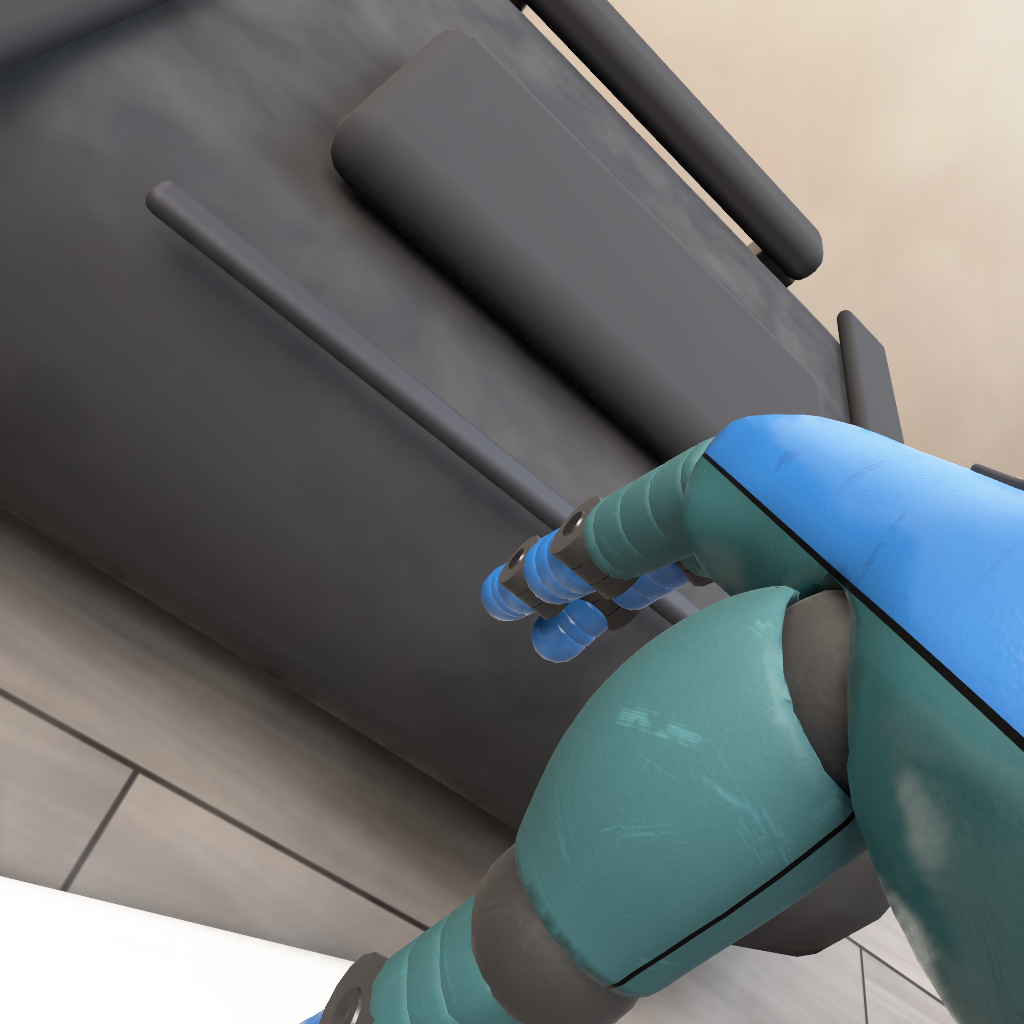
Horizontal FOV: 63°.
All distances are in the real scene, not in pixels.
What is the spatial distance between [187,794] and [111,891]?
4.0 centimetres

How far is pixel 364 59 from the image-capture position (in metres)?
0.355

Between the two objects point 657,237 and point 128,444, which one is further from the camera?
point 657,237

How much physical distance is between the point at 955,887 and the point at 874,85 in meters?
1.569

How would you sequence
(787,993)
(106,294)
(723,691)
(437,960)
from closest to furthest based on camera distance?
1. (723,691)
2. (437,960)
3. (106,294)
4. (787,993)

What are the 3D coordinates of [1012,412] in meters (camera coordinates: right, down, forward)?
(0.996, -0.198, 1.665)

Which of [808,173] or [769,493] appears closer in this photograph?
[769,493]

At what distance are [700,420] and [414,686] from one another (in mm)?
150

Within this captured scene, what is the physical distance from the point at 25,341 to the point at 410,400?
10.6 centimetres

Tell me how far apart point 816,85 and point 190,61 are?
1.357m

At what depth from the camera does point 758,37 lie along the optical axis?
133.7cm

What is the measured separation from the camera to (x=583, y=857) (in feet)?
0.289

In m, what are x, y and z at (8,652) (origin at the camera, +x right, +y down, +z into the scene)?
(-0.177, 0.049, 0.295)

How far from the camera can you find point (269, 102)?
0.967ft

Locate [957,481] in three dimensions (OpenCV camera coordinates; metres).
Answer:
(0.047, -0.003, 0.088)

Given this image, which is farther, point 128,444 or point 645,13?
point 645,13

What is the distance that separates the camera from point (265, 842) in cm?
32.0

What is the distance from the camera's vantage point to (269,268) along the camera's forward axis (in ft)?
0.766

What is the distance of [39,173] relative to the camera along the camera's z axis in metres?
0.226

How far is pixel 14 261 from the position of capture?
8.88 inches

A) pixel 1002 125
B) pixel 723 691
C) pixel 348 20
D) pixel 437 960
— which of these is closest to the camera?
pixel 723 691

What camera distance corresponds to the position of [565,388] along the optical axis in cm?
33.0

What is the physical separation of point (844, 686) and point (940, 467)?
32 millimetres
